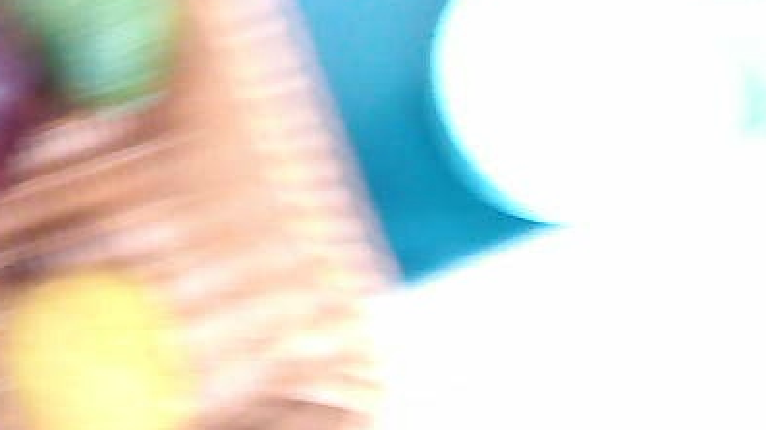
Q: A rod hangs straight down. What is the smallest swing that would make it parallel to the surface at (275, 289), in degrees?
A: 23
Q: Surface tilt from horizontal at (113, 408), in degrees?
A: 9
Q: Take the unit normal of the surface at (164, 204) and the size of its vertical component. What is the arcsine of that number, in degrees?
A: 89
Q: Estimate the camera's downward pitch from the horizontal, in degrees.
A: 70
